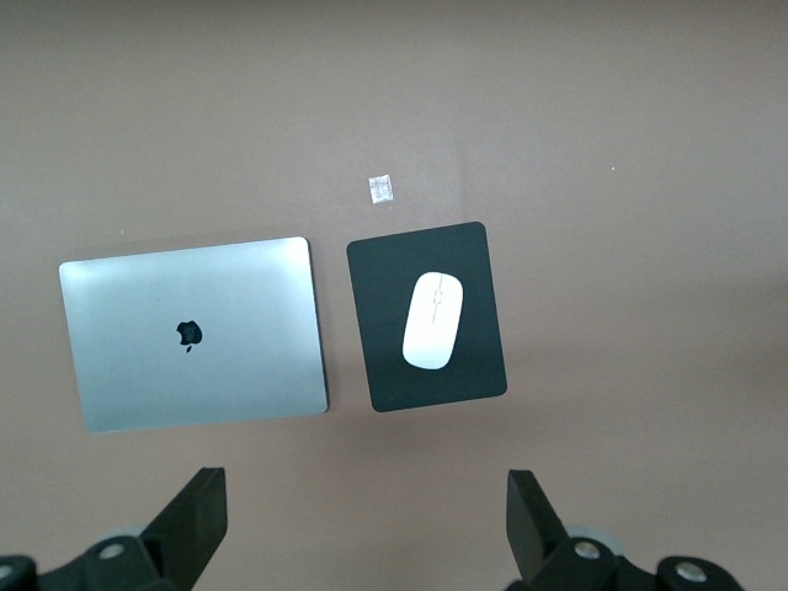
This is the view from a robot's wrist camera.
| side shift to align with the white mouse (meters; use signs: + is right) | 0.06 |
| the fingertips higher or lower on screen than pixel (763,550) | higher |
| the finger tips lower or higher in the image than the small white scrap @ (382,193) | lower |
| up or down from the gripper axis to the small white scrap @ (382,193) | up |
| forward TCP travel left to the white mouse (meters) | 0.40 |
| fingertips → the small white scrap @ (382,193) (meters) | 0.43 |
